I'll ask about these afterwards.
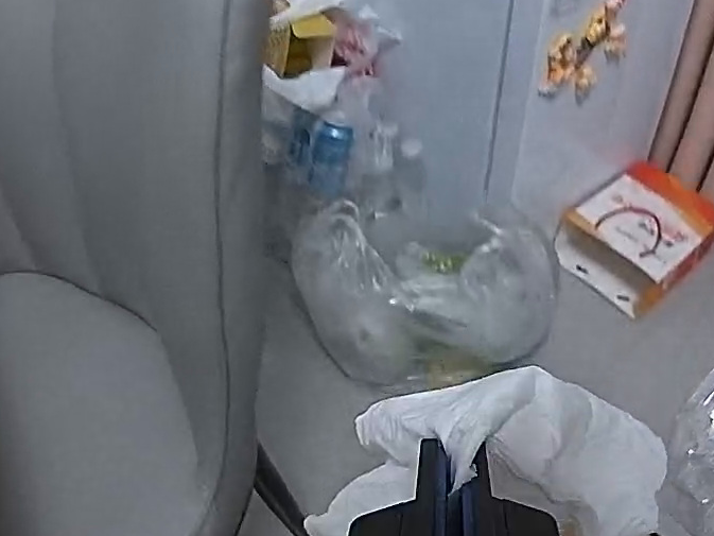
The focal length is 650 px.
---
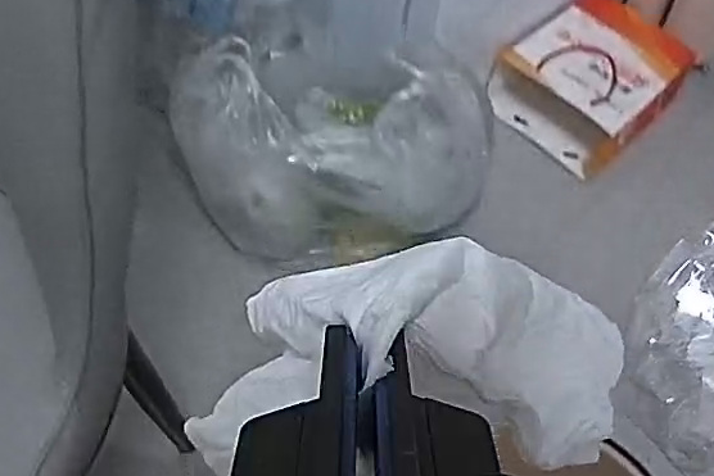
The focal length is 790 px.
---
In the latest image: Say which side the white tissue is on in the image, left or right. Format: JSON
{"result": "right"}

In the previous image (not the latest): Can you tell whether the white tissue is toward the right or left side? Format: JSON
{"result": "right"}

